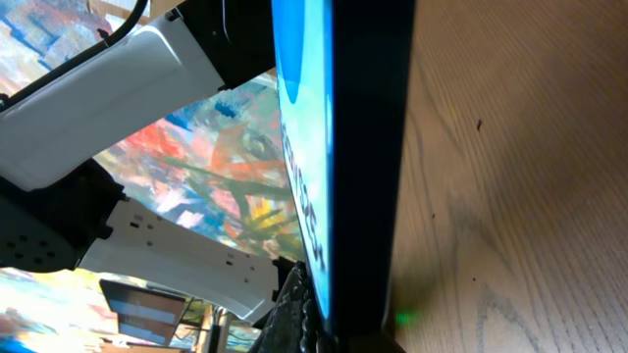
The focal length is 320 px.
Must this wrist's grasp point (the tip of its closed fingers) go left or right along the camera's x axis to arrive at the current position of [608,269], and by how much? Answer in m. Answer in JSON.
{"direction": "right", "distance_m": 0.206}

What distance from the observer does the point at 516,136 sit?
31.3cm

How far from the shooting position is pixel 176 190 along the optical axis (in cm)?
117.5

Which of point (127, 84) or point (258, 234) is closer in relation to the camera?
point (127, 84)

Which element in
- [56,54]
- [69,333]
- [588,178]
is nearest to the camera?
[588,178]

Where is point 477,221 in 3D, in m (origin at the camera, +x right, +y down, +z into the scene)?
(0.173, 0.048, 0.330)

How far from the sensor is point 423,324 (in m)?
0.358

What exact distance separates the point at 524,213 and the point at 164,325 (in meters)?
2.145

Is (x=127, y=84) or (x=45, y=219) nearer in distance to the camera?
(x=127, y=84)

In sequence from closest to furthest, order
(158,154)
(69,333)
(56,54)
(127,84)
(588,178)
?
(127,84), (588,178), (56,54), (158,154), (69,333)

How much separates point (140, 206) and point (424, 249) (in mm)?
325

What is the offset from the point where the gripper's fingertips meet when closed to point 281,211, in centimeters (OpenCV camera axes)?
(-11.8, 10.9, 116.9)

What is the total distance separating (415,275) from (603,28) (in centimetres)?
30.1

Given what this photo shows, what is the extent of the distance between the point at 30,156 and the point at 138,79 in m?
0.104

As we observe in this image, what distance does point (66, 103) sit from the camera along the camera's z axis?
208 mm

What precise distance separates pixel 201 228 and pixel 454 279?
3.975 feet

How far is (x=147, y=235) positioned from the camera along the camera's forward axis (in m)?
0.310

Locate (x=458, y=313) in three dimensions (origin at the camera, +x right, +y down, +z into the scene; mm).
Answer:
(149, 140, 319)

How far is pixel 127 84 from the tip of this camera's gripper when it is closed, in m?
0.189

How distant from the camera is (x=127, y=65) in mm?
199

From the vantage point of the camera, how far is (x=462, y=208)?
352 millimetres

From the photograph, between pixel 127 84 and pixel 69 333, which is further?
pixel 69 333

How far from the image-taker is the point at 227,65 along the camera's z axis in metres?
0.199

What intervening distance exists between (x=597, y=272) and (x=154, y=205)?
130.9 cm

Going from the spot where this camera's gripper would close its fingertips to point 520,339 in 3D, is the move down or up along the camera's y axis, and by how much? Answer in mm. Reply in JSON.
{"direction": "down", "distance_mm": 100}

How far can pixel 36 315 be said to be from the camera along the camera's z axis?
6.945ft

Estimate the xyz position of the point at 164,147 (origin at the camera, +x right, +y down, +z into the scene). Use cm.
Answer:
(-46.9, -8.7, 101.5)
